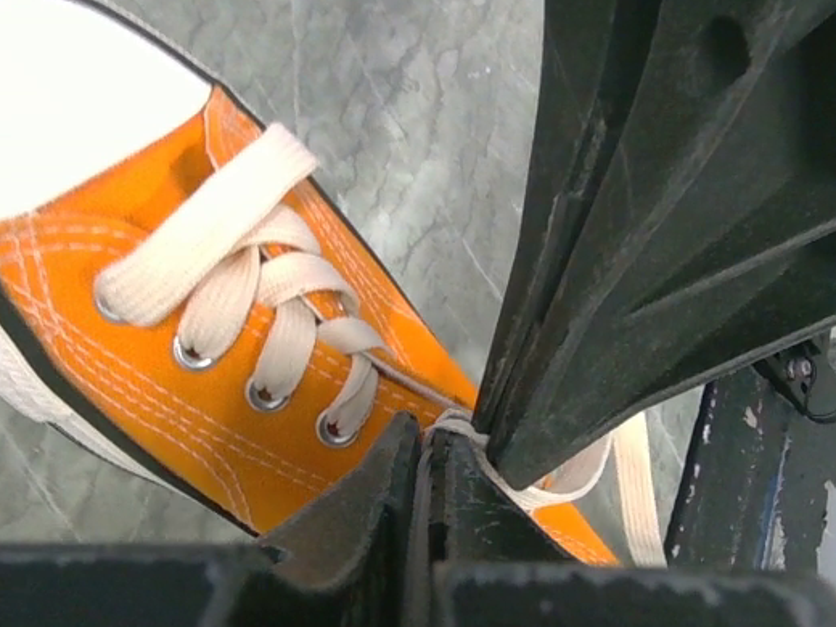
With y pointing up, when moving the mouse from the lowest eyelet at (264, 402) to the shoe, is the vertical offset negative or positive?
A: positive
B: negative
A
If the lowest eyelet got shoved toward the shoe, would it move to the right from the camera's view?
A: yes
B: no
B
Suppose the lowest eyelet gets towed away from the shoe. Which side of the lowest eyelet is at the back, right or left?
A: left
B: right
A
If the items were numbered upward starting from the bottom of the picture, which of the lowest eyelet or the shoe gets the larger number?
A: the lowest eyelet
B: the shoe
B
